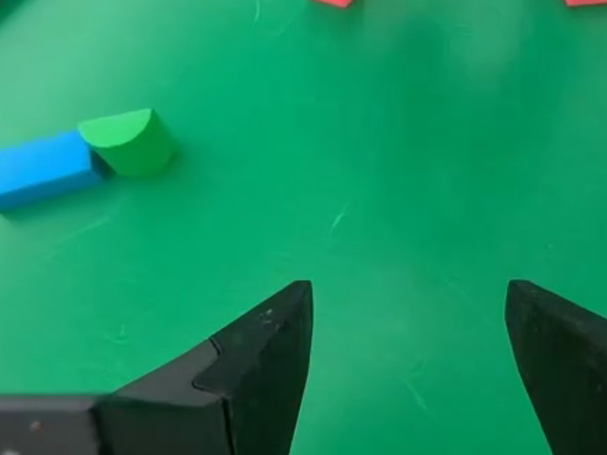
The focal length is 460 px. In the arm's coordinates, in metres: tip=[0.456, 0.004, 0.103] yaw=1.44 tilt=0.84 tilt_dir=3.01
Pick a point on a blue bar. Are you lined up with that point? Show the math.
Blue bar: pixel (35, 171)
Going straight down, the gripper lands at: (389, 382)
Offset right in the image ≈ -0.186 m
Offset up in the image ≈ 0.107 m
Image right, in the arm's axes = (cos(yaw), sin(yaw)) = (cos(1.44), sin(1.44)) = (0.130, 0.991)
Image up, in the arm's axes = (-sin(yaw), cos(yaw)) = (-0.991, 0.130)
Move = offset right × image right + offset up × image up = -0.186 × (0.130, 0.991) + 0.107 × (-0.991, 0.130) = (-0.130, -0.170) m
New position = tip + move = (0.456, 0.004) + (-0.130, -0.170) = (0.326, -0.166) m
Length of the move = √((-0.130)² + (-0.170)²) = 0.214 m
Lined up (within 0.02 m)? 0.214 ≥ 0.02, so no
